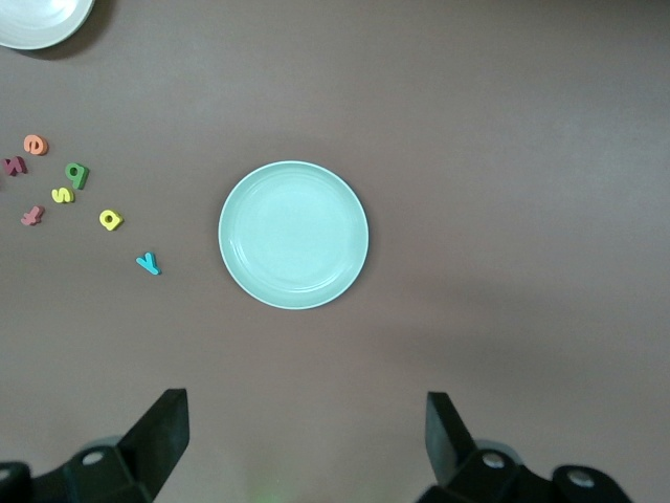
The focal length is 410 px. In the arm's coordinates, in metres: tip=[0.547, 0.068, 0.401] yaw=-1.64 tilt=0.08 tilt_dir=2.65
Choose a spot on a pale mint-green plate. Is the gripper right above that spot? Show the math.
Pale mint-green plate: pixel (291, 224)
Spot straight below the gripper: (336, 242)
Offset right in the image ≈ -0.061 m
Offset up in the image ≈ 0.024 m
Image right, in the arm's axes = (cos(yaw), sin(yaw)) = (cos(-1.64), sin(-1.64)) = (-0.069, -0.998)
Image up, in the arm's axes = (-sin(yaw), cos(yaw)) = (0.998, -0.069)
Move = offset right · image right + offset up · image up = -0.061 · (-0.069, -0.998) + 0.024 · (0.998, -0.069) = (0.028, 0.059) m
Goal = tip + move = (0.547, 0.068) + (0.028, 0.059) = (0.575, 0.127) m
Distance to move = √(0.028² + 0.059²) = 0.065 m
Lined up (within 0.02 m)? 0.065 ≥ 0.02, so no
